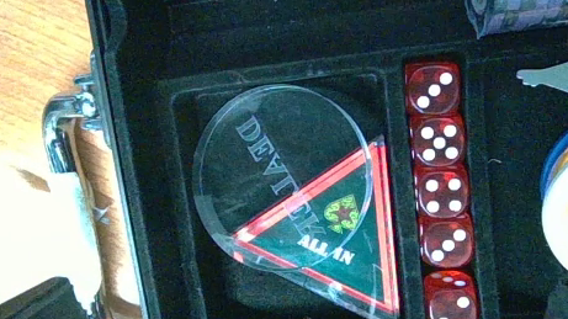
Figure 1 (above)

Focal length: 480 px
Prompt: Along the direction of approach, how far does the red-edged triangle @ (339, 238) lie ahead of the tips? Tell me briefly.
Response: Around 62 mm to go.

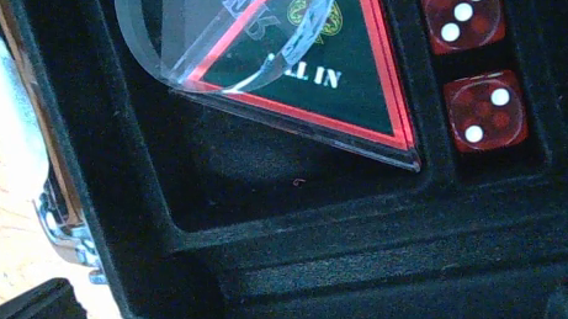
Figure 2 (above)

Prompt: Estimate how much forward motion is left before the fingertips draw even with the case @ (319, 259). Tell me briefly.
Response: Approx. 38 mm.

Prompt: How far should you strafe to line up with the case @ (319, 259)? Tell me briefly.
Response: 2 mm right or so.

